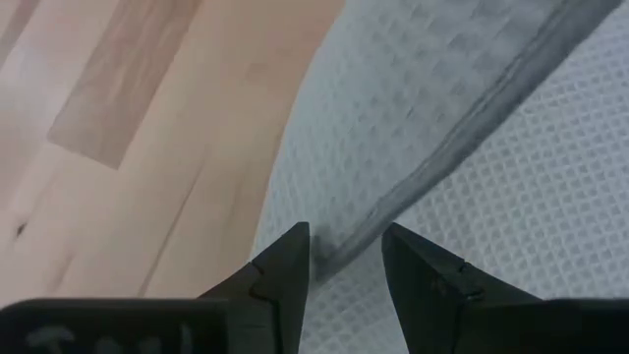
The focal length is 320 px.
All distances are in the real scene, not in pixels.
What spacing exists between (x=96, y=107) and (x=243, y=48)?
0.089 meters

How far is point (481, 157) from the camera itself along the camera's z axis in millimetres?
170

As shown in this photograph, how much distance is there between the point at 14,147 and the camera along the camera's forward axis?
0.175 metres

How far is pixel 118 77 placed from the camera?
0.597 feet

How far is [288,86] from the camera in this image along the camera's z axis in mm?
182

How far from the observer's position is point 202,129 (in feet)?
0.584

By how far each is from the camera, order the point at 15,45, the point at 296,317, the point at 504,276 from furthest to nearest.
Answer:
1. the point at 15,45
2. the point at 504,276
3. the point at 296,317

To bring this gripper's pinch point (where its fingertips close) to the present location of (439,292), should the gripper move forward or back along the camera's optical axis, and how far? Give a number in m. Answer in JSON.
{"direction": "back", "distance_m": 0.043}

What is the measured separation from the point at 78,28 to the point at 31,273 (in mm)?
140

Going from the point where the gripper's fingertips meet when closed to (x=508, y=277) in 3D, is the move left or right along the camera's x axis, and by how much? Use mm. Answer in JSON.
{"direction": "right", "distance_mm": 89}

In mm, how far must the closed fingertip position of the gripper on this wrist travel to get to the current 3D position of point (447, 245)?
79

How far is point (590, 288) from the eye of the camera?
16.4 centimetres

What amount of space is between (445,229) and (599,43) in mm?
144

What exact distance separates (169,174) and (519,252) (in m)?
0.191

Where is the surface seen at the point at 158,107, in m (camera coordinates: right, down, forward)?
(-0.089, -0.040, 0.180)

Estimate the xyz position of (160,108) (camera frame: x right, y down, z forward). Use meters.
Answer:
(-0.088, -0.040, 0.179)

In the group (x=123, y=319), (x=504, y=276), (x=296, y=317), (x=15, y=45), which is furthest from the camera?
(x=15, y=45)

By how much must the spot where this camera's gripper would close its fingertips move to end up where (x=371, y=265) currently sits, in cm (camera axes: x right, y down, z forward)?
(1.6, 2.3, 4.6)

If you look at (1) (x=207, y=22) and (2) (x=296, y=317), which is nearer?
(2) (x=296, y=317)

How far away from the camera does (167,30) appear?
18.6 centimetres

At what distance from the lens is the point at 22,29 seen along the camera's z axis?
18.6cm

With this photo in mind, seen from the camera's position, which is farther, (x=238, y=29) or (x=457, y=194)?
(x=238, y=29)

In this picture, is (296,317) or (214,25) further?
(214,25)

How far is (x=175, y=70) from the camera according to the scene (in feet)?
0.600

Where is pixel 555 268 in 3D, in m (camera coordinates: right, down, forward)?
(0.125, 0.047, 0.165)

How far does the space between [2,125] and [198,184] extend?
0.380 feet

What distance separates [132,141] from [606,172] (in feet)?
0.863
